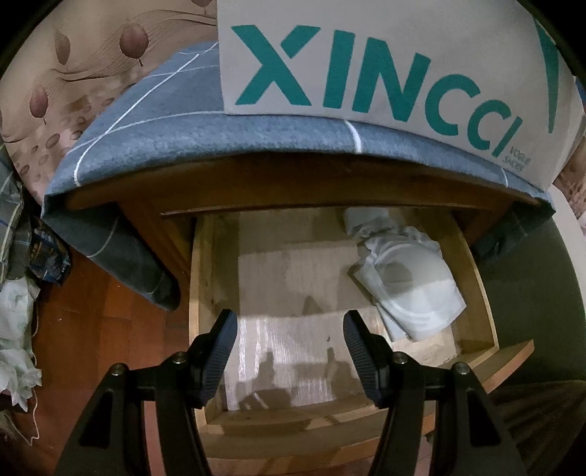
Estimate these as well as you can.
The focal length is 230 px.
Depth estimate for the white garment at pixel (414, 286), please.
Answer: about 26.2 cm
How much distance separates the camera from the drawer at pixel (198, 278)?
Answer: about 20.9 cm
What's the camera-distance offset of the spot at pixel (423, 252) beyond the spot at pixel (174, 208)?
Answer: about 12.6 cm
